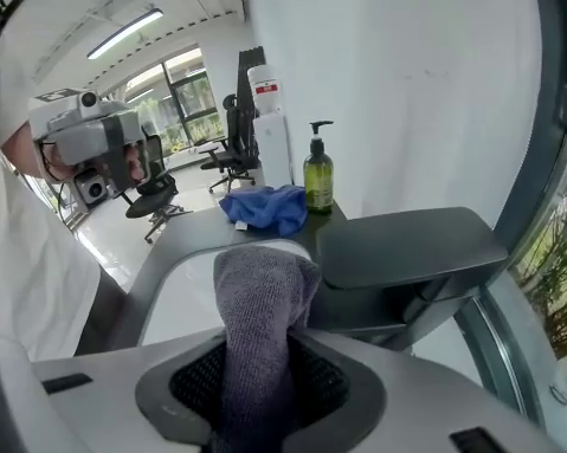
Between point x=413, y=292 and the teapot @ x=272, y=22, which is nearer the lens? No teapot in view
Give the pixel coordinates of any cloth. x=258, y=327
